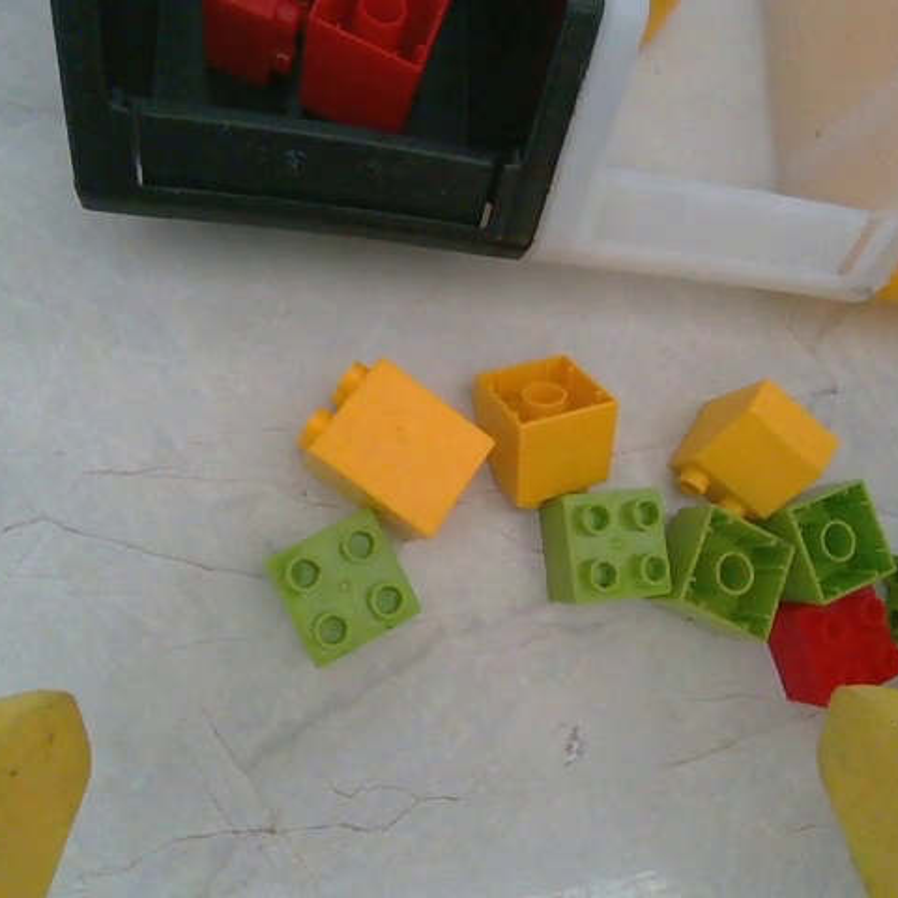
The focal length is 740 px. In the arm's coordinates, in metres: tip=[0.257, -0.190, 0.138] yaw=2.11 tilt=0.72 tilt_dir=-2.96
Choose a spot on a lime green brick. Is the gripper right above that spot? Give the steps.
Lime green brick: at (603, 537)
Going straight down, the gripper lands at: (332, 667)
Gap right in the picture ≈ 0.077 m
Gap up in the picture ≈ 0.035 m
Picture right, in the arm's axes = (cos(yaw), sin(yaw)) = (cos(2.11), sin(2.11)) = (-0.513, 0.858)
Picture up, in the arm's axes = (-sin(yaw), cos(yaw)) = (-0.858, -0.513)
Move = gap right * picture right + gap up * picture up = 0.077 * (-0.513, 0.858) + 0.035 * (-0.858, -0.513) = (-0.070, 0.048) m
Target = tip + move = (0.257, -0.190) + (-0.070, 0.048) = (0.187, -0.142) m
Distance to move = sqrt((-0.070)^2 + 0.048^2) = 0.085 m
Lined up (within 0.02 m)? 0.085 >= 0.02, so no
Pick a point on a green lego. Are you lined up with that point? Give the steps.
Green lego: at (341, 584)
Going straight down, the gripper lands at: (332, 667)
Gap right in the picture ≈ 0.002 m
Gap up in the picture ≈ 0.021 m
Picture right, in the arm's axes = (cos(yaw), sin(yaw)) = (cos(2.11), sin(2.11)) = (-0.513, 0.858)
Picture up, in the arm's axes = (-sin(yaw), cos(yaw)) = (-0.858, -0.513)
Move = gap right * picture right + gap up * picture up = 0.002 * (-0.513, 0.858) + 0.021 * (-0.858, -0.513) = (-0.019, -0.009) m
Target = tip + move = (0.257, -0.190) + (-0.019, -0.009) = (0.238, -0.199) m
Distance to move = sqrt((-0.019)^2 + (-0.009)^2) = 0.021 m
Lined up (within 0.02 m)? 0.021 >= 0.02, so no
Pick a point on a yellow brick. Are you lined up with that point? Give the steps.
Yellow brick: at (550, 420)
Going straight down, the gripper lands at: (332, 667)
Gap right in the picture ≈ 0.057 m
Gap up in the picture ≈ 0.065 m
Picture right, in the arm's axes = (cos(yaw), sin(yaw)) = (cos(2.11), sin(2.11)) = (-0.513, 0.858)
Picture up, in the arm's axes = (-sin(yaw), cos(yaw)) = (-0.858, -0.513)
Move = gap right * picture right + gap up * picture up = 0.057 * (-0.513, 0.858) + 0.065 * (-0.858, -0.513) = (-0.085, 0.016) m
Target = tip + move = (0.257, -0.190) + (-0.085, 0.016) = (0.172, -0.174) m
Distance to move = sqrt((-0.085)^2 + 0.016^2) = 0.086 m
Lined up (within 0.02 m)? 0.086 >= 0.02, so no
